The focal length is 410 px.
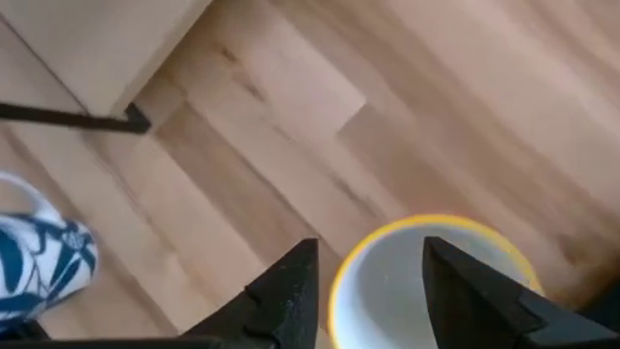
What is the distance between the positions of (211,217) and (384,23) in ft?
0.602

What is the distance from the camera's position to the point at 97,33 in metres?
0.277

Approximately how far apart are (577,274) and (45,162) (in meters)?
0.402

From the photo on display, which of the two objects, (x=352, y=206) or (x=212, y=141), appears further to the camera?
(x=212, y=141)

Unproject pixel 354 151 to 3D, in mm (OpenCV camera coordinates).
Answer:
(31, -16, 276)

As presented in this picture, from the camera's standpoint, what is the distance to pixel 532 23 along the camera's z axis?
246 millimetres

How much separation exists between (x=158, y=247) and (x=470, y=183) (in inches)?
9.13

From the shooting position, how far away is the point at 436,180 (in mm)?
261

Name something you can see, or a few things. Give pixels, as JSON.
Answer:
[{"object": "cream mug", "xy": [394, 308]}]

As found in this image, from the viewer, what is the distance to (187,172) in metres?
0.310

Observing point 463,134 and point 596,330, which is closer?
point 596,330

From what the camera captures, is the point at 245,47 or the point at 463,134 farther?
the point at 245,47

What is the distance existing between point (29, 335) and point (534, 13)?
1.472 ft

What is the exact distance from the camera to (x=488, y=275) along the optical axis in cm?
7.8

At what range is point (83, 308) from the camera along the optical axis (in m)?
0.334

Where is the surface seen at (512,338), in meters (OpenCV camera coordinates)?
(0.031, 0.025, 0.060)

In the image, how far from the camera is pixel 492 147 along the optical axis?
25.2 cm

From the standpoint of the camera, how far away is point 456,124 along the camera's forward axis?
258mm
